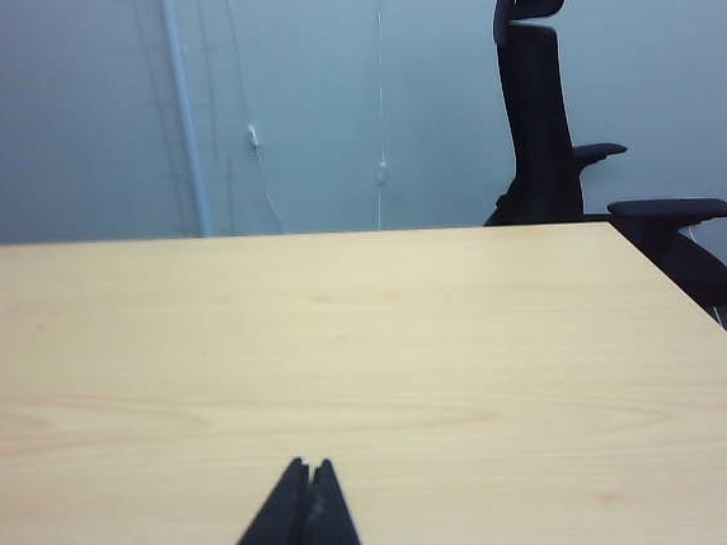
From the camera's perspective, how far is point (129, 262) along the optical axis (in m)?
0.689

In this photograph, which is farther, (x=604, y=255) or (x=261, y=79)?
(x=261, y=79)

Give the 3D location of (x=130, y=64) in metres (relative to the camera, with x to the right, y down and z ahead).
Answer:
(-0.727, -0.651, 1.805)

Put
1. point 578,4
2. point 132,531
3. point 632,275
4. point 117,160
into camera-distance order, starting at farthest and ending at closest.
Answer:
point 117,160
point 578,4
point 632,275
point 132,531

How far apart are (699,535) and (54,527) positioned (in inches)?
13.61

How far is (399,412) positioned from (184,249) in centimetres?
41.8

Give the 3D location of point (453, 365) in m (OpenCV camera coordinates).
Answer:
(0.071, 0.073, 0.457)

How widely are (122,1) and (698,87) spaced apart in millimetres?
1813

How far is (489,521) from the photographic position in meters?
0.316

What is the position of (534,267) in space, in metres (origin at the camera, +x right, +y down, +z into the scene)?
(0.185, -0.006, 0.623)

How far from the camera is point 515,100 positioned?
4.394 ft

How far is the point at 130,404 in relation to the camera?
0.429 m

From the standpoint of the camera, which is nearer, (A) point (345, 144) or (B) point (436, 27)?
(B) point (436, 27)

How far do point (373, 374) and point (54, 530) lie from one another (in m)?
0.227

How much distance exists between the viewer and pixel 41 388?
45.3 centimetres

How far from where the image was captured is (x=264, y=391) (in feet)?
1.427

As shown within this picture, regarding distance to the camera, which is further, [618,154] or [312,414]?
[618,154]

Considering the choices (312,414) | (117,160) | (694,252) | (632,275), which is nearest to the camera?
(312,414)

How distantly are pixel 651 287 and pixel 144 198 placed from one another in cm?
177.3

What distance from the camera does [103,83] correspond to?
1.826 m

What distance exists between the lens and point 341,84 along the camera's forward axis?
72.24 inches

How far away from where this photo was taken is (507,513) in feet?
1.051

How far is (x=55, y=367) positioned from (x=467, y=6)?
5.368ft
